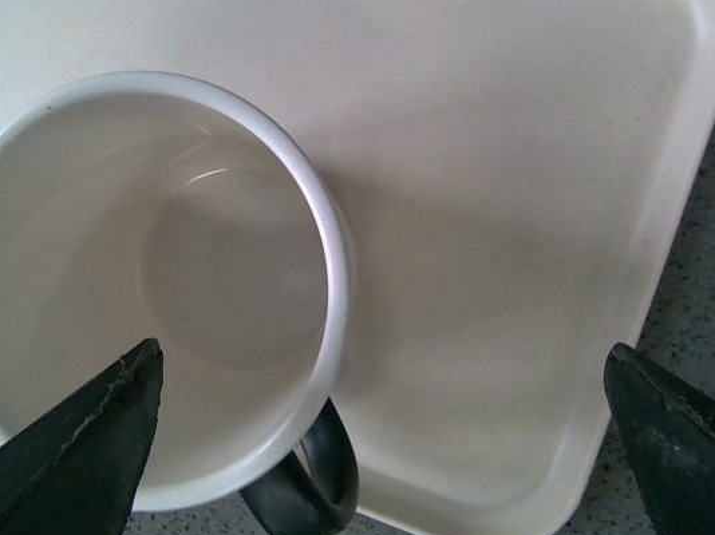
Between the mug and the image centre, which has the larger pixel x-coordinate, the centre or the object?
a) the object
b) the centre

b)

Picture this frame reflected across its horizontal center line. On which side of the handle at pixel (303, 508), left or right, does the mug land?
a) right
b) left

b)

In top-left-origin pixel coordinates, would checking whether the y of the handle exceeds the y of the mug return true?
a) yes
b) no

a)

